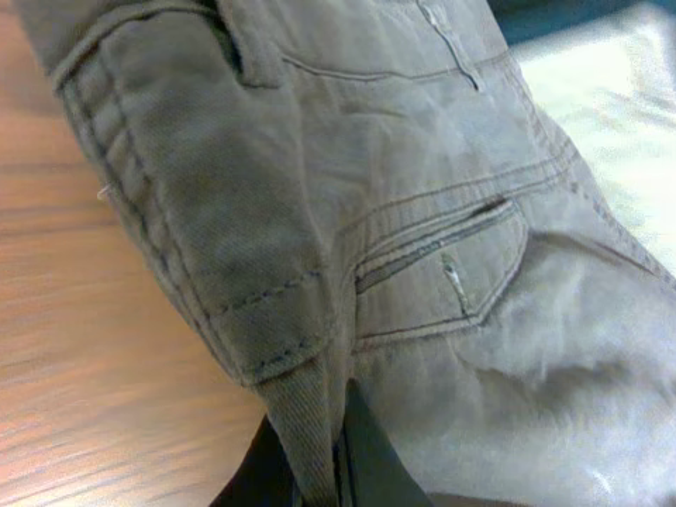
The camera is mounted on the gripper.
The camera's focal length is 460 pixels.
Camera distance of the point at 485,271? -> I'd say 26.3 cm.
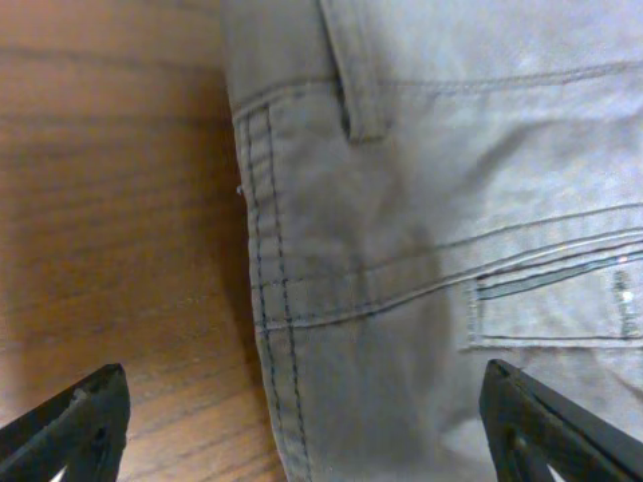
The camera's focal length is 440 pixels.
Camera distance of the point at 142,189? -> I'd say 11.9 cm.
